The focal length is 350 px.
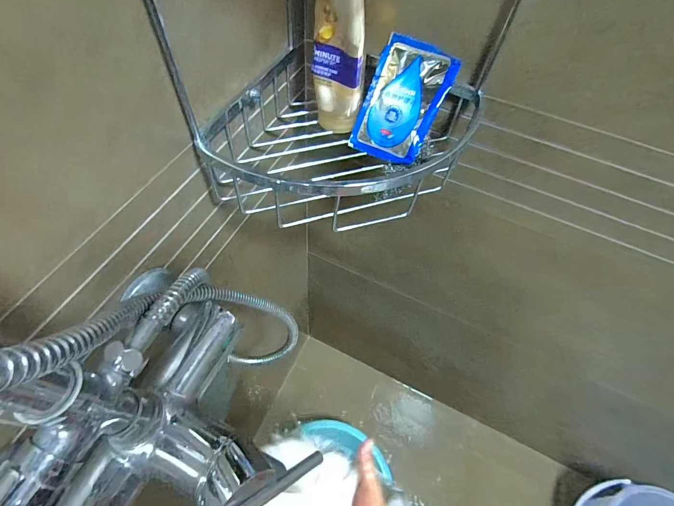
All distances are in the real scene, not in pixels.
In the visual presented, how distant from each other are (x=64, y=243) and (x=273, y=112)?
0.811ft

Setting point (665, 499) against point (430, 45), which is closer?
point (430, 45)

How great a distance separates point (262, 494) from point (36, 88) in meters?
0.271

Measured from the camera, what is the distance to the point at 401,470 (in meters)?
1.095

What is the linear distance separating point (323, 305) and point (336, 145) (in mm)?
879

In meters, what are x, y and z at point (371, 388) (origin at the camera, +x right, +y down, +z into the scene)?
(0.114, 0.447, 1.171)

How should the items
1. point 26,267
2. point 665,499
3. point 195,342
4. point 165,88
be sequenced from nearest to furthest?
1. point 26,267
2. point 165,88
3. point 195,342
4. point 665,499

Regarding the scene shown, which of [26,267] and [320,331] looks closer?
[26,267]

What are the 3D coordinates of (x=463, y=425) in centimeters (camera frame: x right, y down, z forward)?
(39.7, 54.1, 112.2)

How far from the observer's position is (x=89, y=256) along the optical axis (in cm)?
24.0

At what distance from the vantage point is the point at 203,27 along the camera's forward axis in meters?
0.252

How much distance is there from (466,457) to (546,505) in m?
0.231

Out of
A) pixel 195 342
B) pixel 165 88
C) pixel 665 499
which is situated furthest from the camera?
pixel 665 499

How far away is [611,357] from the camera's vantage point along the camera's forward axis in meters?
0.618

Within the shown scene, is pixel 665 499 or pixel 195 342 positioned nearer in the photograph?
pixel 195 342

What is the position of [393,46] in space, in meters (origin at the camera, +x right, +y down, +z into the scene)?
(0.056, -0.207, 0.346)

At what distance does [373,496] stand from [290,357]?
75.3 centimetres

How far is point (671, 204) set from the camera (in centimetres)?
36.2

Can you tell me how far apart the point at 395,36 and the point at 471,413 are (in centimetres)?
111.7

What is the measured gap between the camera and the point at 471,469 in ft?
3.562

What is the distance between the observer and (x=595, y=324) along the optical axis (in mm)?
607

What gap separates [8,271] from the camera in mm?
195

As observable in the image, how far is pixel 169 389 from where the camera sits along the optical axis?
25.9 cm
